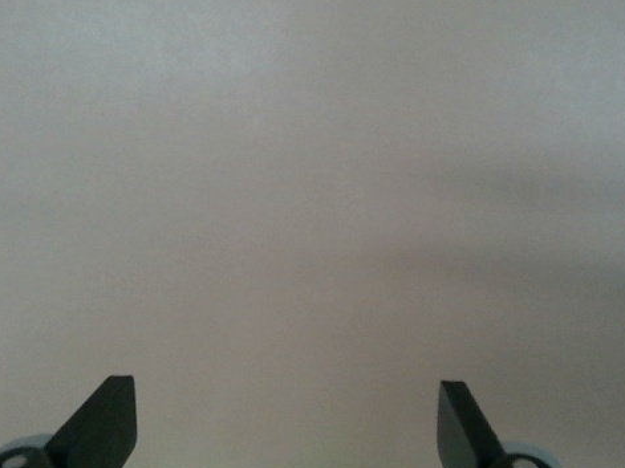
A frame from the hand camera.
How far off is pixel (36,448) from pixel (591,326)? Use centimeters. 68.2 cm
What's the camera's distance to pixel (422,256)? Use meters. 0.636 m
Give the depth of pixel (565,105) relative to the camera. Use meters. 0.581 m
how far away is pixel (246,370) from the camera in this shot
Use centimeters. 68.9 cm
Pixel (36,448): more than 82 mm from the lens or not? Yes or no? Yes
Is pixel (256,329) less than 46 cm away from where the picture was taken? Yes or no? No
